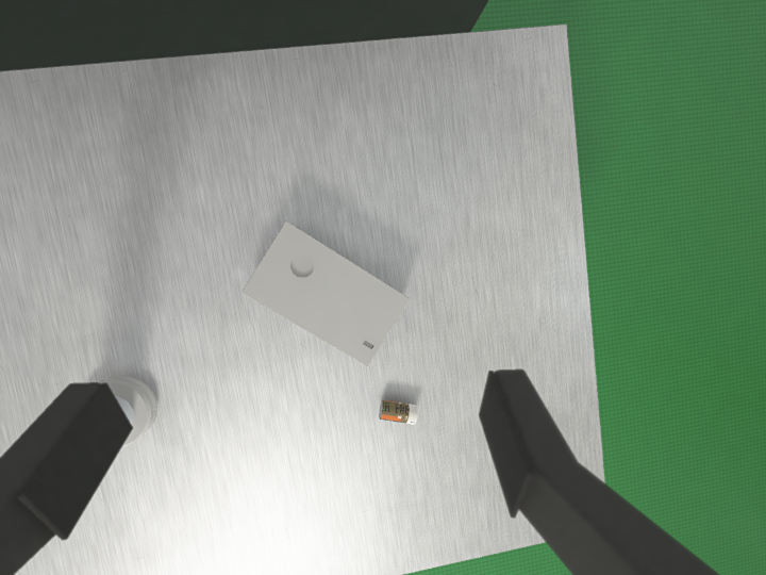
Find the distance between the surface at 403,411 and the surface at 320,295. 7.8 in.
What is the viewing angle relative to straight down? 8°.
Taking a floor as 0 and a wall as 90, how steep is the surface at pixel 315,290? 0°.
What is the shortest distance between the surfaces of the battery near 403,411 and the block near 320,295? 2.5 in.
